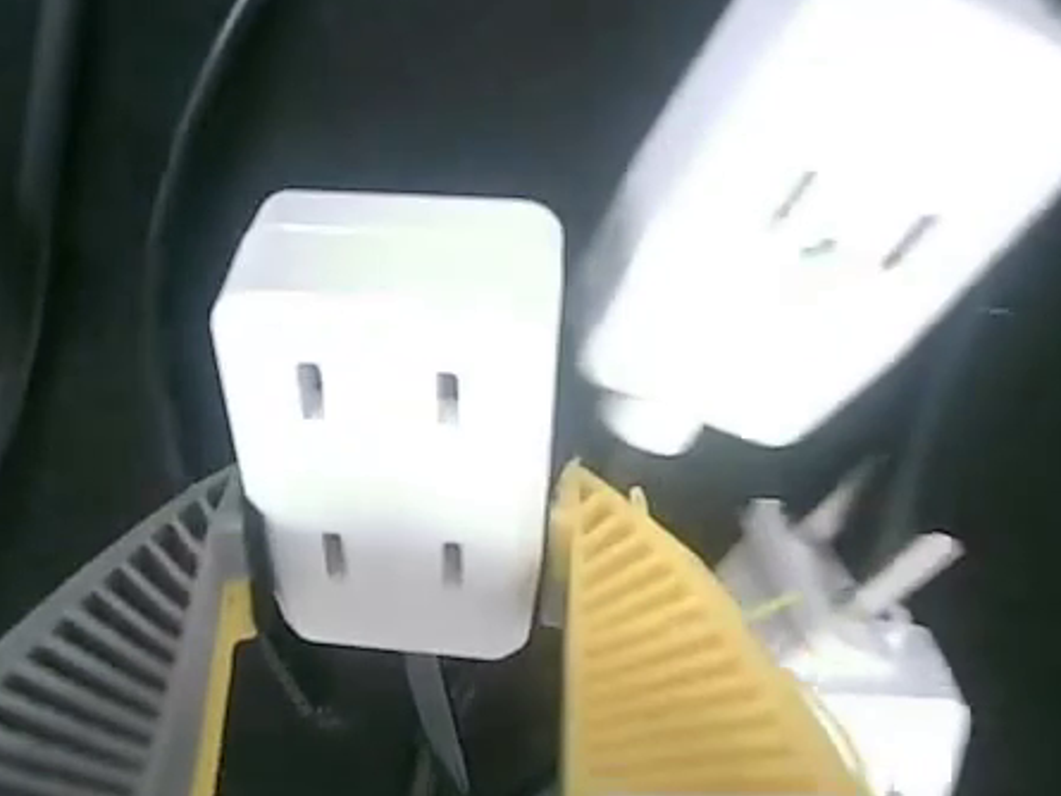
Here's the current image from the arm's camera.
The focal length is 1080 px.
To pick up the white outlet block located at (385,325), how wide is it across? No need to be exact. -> Approximately 33 millimetres
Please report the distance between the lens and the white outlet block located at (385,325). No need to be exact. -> Approximately 100 millimetres
